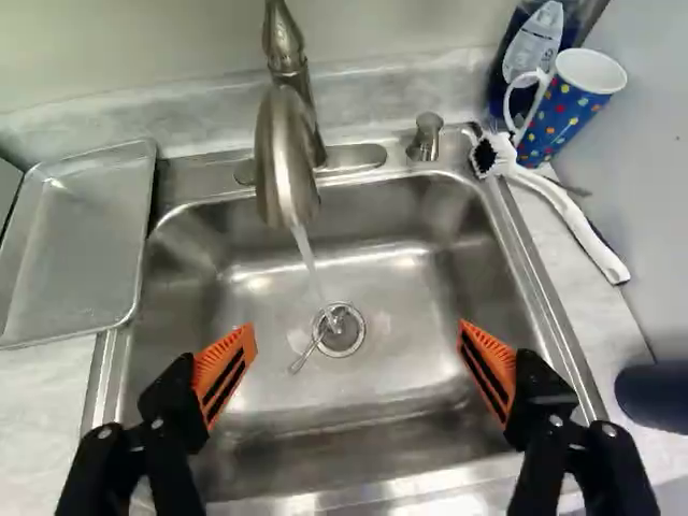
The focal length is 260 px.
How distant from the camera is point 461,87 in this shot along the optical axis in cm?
43.7

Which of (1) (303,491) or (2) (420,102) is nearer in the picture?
(1) (303,491)

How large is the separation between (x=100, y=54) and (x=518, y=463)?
2.425ft

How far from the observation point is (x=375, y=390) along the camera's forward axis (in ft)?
1.65

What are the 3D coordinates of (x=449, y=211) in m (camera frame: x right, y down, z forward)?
(0.176, -0.105, 0.473)

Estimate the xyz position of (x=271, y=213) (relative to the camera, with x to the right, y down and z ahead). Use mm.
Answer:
(-64, -42, 197)

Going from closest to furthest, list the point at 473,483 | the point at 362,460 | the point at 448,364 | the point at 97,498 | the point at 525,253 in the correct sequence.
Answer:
the point at 97,498
the point at 473,483
the point at 362,460
the point at 525,253
the point at 448,364

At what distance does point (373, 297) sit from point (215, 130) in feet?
1.42

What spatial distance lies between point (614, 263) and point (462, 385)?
12.02 inches

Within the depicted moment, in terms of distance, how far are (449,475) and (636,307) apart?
1.069 feet

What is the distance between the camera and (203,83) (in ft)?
1.27

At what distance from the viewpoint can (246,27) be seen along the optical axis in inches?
13.38

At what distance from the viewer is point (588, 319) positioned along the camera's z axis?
0.34m

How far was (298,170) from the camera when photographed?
0.640ft

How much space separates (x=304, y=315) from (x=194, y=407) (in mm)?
448

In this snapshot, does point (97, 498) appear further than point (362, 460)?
No

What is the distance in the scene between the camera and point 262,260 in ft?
1.85

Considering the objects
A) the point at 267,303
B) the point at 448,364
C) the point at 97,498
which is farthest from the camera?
the point at 267,303

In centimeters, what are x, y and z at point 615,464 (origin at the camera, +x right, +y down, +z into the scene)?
(9.1, 6.8, 8.5)

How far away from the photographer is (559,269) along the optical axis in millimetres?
363

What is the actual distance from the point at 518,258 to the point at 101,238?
63.4 cm

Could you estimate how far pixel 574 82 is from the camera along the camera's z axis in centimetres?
29.9

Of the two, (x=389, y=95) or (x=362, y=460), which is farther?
(x=389, y=95)
